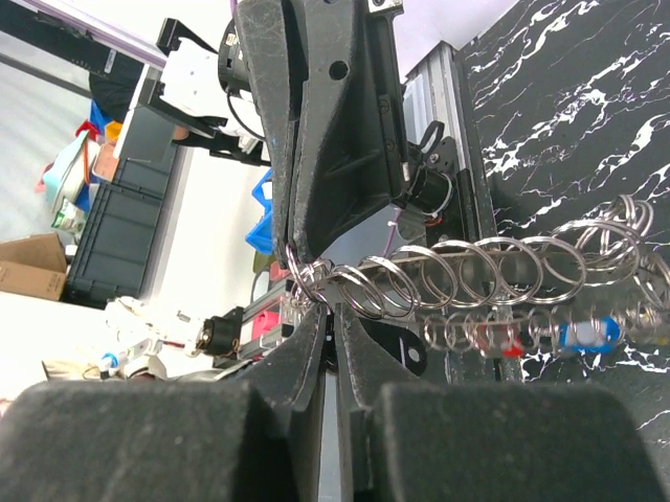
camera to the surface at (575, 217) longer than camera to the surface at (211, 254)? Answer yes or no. no
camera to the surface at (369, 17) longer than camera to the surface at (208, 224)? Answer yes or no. no
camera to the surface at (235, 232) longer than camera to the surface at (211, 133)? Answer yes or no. yes
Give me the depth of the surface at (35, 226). about 7.3 feet
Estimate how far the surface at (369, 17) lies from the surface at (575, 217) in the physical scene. about 1.2 feet
